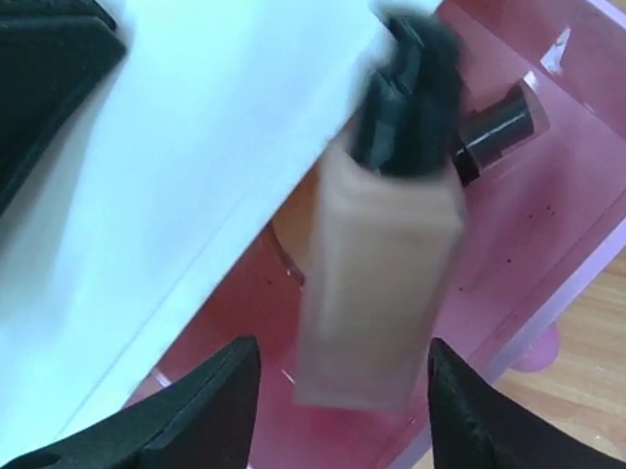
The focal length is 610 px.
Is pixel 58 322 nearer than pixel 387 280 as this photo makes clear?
No

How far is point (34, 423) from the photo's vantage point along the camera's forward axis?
7.09 inches

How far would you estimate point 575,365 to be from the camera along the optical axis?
34.8cm

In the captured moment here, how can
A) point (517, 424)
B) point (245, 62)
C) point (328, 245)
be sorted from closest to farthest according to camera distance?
point (517, 424), point (328, 245), point (245, 62)

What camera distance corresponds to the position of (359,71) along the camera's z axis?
150mm

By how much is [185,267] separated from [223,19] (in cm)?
6.6

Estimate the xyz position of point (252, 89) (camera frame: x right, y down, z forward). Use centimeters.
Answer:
(-1.5, -3.7, 16.2)

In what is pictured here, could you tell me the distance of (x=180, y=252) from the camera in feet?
0.546

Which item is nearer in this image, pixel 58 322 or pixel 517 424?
pixel 517 424

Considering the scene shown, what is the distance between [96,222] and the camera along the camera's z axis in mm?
176

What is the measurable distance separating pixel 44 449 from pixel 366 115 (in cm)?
8.9

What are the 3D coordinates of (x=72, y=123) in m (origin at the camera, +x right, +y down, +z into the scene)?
(-0.068, -0.031, 0.180)

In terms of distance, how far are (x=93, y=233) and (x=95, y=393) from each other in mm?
45

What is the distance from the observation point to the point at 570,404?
347mm

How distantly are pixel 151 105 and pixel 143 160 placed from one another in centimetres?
1.5

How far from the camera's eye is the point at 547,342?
0.343 metres

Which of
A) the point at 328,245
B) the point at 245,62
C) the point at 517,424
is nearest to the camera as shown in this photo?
the point at 517,424

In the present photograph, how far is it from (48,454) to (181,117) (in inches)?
4.21

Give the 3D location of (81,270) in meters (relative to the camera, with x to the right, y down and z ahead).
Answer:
(-0.065, 0.010, 0.177)

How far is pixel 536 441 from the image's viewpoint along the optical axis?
0.079 m

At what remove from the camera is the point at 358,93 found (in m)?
0.149

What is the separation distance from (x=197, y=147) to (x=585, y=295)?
0.272 metres

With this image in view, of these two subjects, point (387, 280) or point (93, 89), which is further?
point (93, 89)
